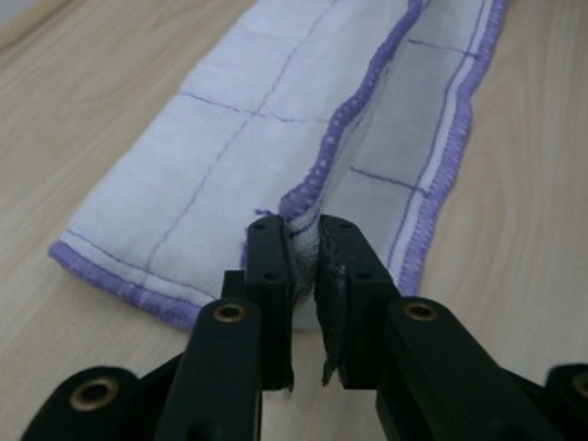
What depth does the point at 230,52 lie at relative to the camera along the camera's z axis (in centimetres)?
21.4

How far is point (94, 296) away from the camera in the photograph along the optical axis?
0.474ft

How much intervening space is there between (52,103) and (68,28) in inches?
2.81

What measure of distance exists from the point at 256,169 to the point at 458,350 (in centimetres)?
11.8

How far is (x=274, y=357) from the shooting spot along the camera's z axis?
7.6 centimetres

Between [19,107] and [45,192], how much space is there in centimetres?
6.7

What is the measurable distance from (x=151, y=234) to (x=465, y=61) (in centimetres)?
17.3

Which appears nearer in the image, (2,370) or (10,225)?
(2,370)

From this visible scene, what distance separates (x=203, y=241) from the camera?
0.463 feet

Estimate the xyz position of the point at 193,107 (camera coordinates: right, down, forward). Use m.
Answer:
(-0.049, -0.055, 0.191)

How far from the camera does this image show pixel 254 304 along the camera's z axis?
2.99 inches

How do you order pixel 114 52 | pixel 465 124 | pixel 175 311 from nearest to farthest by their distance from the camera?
pixel 175 311
pixel 465 124
pixel 114 52

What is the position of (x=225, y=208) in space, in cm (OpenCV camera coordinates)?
(-2.7, -0.5, 15.2)

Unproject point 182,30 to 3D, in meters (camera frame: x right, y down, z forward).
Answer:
(-0.067, -0.114, 0.235)

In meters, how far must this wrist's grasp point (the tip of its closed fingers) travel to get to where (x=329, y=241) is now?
0.02

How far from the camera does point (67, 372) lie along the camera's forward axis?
130mm

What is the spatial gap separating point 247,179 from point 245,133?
0.090ft

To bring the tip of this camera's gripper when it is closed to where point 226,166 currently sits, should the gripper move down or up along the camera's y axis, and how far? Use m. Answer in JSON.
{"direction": "up", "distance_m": 0.030}

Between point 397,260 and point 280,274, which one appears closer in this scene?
point 280,274

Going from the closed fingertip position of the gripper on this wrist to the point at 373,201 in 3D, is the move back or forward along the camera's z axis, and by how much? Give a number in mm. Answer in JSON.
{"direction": "forward", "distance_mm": 49}

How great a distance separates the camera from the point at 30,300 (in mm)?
144

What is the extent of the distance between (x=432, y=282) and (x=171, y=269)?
9.2 cm

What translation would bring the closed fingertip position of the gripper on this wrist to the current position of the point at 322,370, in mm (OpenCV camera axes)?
(7, 39, 12)

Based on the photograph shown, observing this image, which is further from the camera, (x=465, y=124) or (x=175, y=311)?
(x=465, y=124)

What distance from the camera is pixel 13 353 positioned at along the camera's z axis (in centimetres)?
13.3

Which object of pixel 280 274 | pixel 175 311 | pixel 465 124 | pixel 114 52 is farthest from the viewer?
pixel 114 52

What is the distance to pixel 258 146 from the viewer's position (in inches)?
6.78
